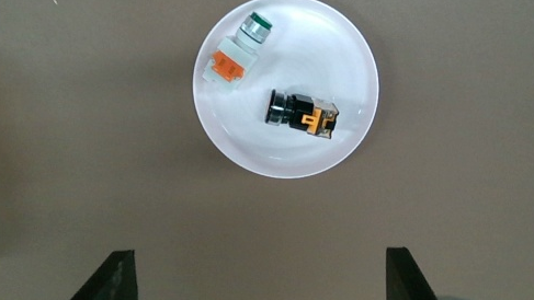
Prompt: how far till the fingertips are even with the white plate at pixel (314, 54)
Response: 0.272 metres

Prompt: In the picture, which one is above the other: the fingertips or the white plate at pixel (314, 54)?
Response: The white plate at pixel (314, 54)

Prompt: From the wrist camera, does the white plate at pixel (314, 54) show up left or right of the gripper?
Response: Right

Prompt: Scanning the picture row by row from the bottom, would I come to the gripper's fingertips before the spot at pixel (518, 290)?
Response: No

